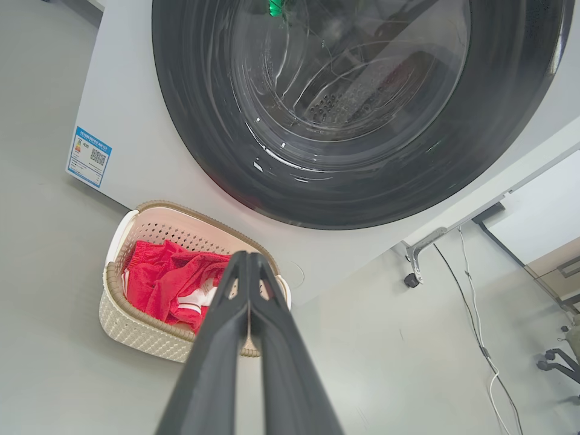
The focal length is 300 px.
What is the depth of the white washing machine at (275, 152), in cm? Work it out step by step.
True span ≈ 74.2 cm
Endpoints: (69, 152), (530, 152)
Span in the image = 530 - 69 = 461 px
Depth = focal length * true span / span in the image = 300 * 74.2 / 461 = 48.3 cm
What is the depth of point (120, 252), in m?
0.43
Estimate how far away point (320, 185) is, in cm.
46.7
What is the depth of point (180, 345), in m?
0.41
